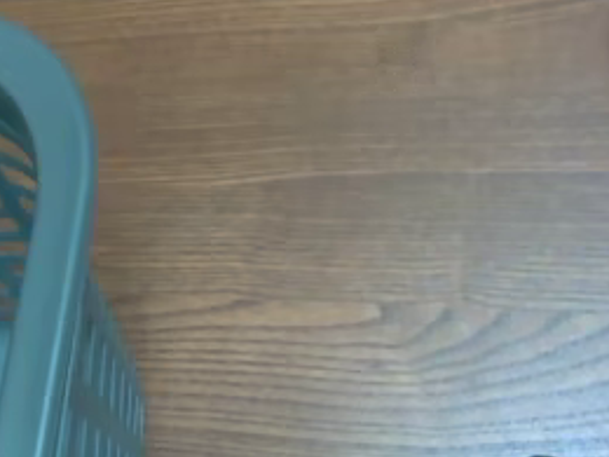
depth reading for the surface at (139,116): 21.4 in
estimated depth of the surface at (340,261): 19.3 in
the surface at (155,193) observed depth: 20.3 in
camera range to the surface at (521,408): 17.8 in
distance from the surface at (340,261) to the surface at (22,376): 12.8 in
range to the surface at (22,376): 7.1 in
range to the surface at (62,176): 7.9 in
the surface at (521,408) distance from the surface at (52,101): 13.1 in
